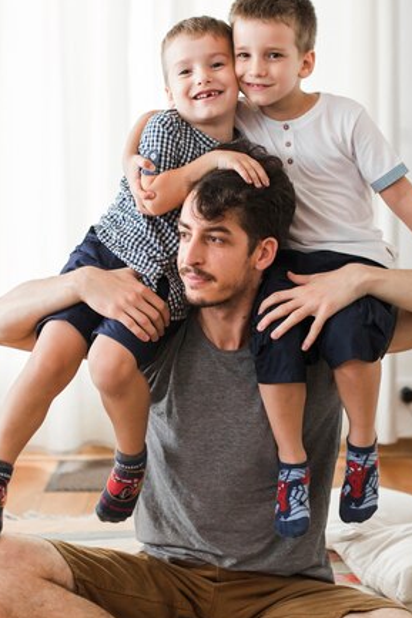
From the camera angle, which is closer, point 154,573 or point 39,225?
point 154,573

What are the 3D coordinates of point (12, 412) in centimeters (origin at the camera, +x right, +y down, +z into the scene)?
(-37, 20, 220)

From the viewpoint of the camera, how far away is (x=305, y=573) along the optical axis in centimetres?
233

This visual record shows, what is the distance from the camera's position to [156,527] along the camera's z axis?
2.36 metres

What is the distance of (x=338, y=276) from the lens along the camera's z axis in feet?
7.09

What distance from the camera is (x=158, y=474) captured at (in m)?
2.35

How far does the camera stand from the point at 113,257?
234 cm

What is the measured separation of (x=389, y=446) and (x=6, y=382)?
5.11ft

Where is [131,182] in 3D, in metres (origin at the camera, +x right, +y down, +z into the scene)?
(-0.14, -0.24, 2.27)

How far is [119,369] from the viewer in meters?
2.13

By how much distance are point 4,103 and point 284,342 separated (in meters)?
2.69

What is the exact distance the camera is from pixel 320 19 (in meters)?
4.45

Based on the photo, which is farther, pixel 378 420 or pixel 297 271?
pixel 378 420

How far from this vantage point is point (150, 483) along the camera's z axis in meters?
2.38

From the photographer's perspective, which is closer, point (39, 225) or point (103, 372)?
point (103, 372)

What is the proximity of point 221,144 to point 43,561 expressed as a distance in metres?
0.87

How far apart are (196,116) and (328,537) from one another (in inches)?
56.4

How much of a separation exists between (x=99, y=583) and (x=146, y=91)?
2620mm

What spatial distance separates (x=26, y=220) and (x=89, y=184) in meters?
0.28

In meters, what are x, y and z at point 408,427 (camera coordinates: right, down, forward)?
(0.81, 0.48, 4.66)

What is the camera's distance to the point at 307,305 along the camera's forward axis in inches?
83.3
